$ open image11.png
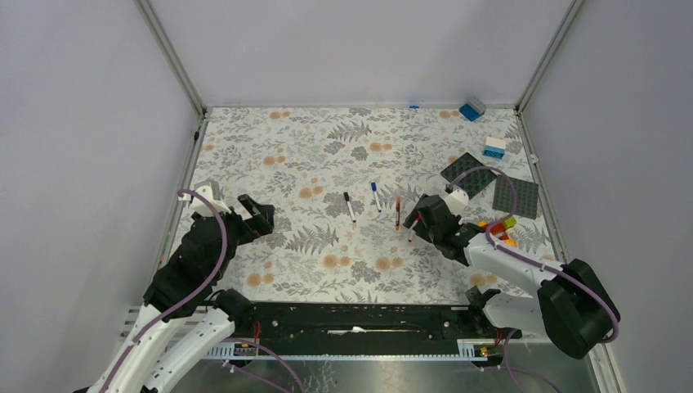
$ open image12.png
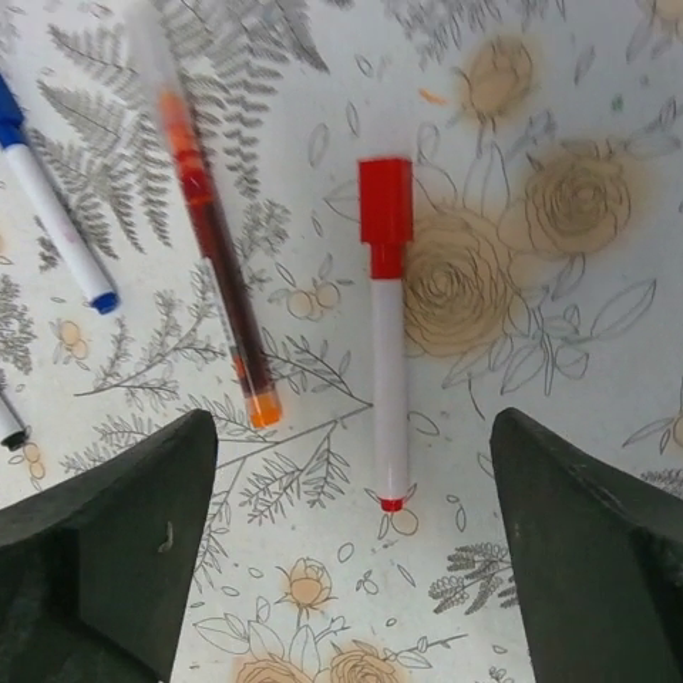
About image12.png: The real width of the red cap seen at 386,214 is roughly 0.6 inches.
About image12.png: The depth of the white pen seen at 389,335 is 7.2 inches.
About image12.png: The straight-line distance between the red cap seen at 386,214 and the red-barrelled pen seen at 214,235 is 2.4 inches.
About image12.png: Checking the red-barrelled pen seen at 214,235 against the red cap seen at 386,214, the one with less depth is the red cap.
